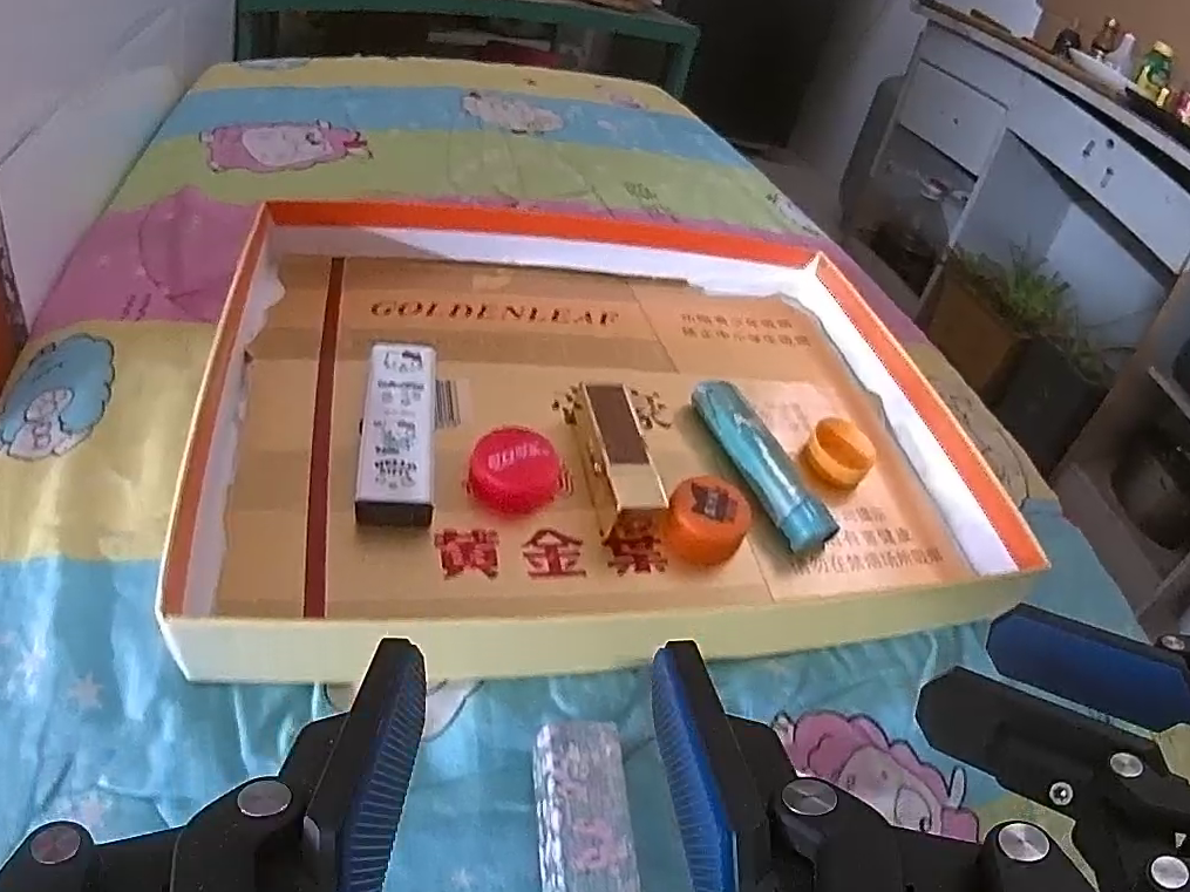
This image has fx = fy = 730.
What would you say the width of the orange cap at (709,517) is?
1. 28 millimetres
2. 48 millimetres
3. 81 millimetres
1. 28 millimetres
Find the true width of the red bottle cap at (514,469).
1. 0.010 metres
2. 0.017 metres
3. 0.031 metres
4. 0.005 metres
3. 0.031 metres
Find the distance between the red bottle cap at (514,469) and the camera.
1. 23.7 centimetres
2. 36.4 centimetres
1. 23.7 centimetres
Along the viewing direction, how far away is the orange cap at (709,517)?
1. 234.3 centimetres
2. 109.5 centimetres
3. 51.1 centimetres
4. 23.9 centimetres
4. 23.9 centimetres
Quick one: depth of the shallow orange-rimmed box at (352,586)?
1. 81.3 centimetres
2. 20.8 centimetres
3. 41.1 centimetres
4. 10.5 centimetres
2. 20.8 centimetres
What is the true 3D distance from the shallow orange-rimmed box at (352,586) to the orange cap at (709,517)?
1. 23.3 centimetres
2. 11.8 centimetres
2. 11.8 centimetres
